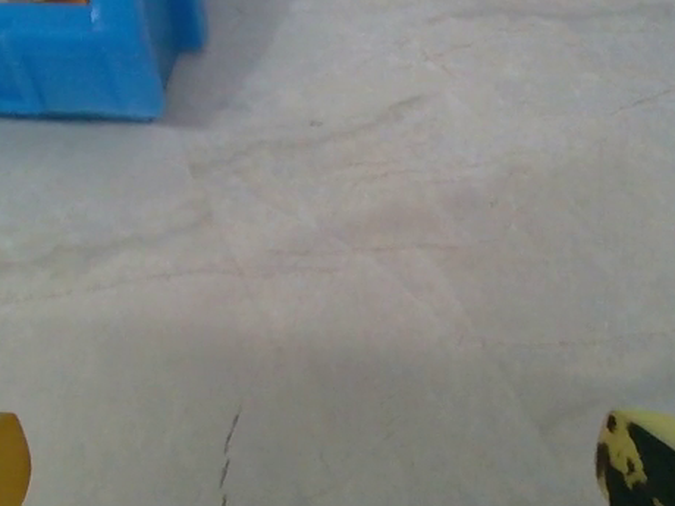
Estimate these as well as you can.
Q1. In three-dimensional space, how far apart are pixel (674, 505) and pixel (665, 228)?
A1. 13.8cm.

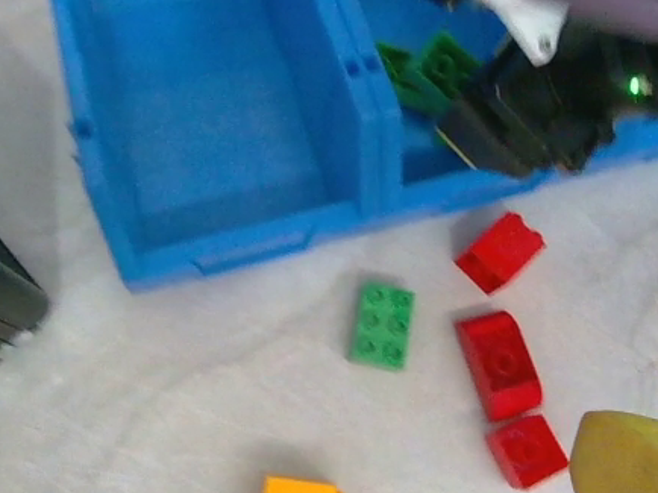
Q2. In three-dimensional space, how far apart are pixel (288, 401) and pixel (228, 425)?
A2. 3.9cm.

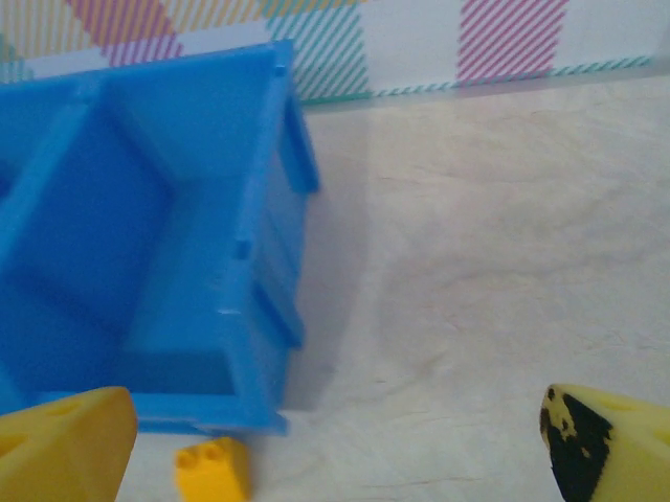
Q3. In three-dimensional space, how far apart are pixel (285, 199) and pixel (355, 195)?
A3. 8.2cm.

